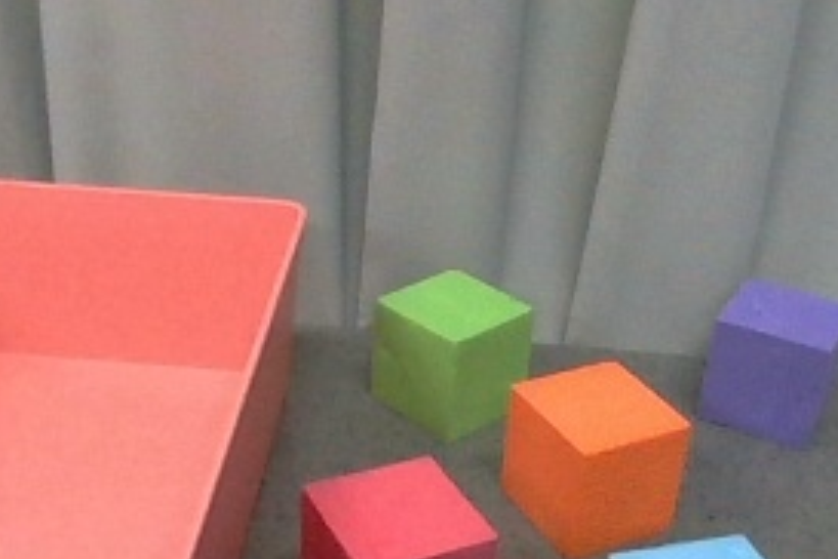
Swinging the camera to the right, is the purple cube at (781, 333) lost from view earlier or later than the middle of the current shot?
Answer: later
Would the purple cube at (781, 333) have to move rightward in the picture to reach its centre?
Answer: no
